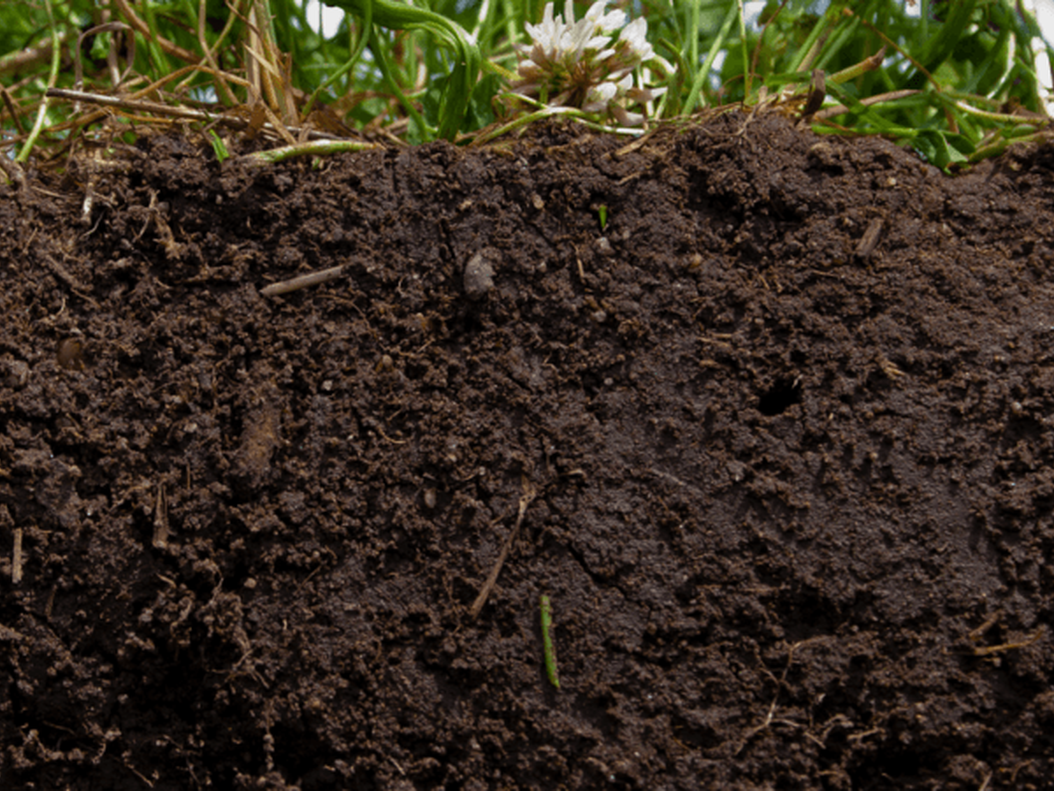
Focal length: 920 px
Prompt: What depth does the camera see the twig in soil at <506, 549> at?
a) 16.9cm b) 5.7cm c) 11.7cm d) 8.2cm
Response: a

Prompt: What depth does the camera see the spot at <786, 225> at?
a) 35.1cm b) 9.3cm c) 18.1cm d) 4.8cm
Response: c

Prompt: What depth does the camera see the spot at <7, 408> at?
a) 34.1cm b) 17.2cm
Response: b

Prompt: What depth does the camera see the spot at <150, 602> at?
a) 24.7cm b) 35.9cm c) 52.2cm d) 17.0cm
Response: d

